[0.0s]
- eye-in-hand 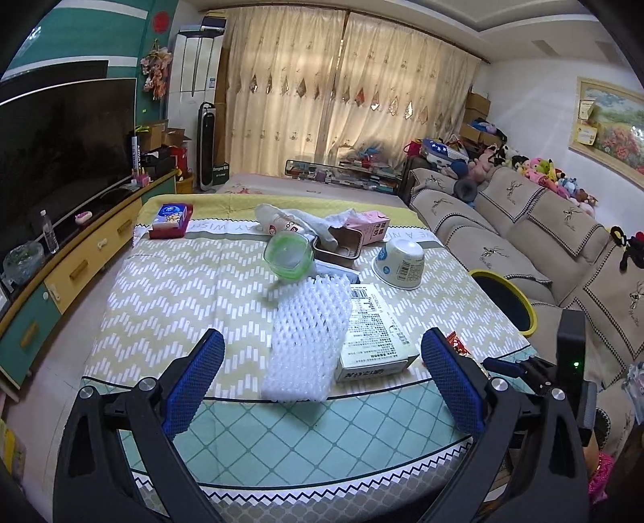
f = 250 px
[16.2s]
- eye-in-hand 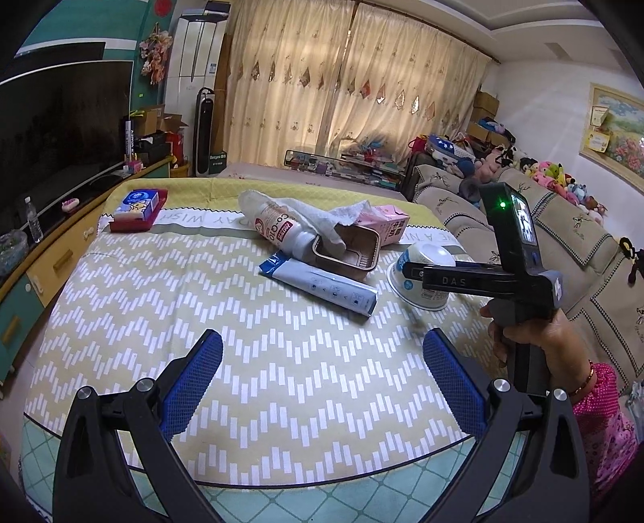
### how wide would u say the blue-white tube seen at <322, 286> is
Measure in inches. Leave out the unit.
1.1

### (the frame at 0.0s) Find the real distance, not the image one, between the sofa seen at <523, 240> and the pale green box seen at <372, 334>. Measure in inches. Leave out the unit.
74.4

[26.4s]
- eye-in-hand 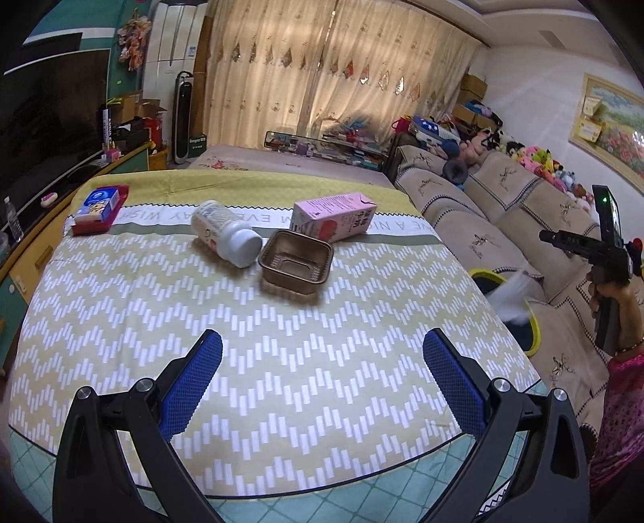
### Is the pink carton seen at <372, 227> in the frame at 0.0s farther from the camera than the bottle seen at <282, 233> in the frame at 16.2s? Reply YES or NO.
YES

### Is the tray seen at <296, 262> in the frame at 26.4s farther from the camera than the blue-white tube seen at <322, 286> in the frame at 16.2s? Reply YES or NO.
YES

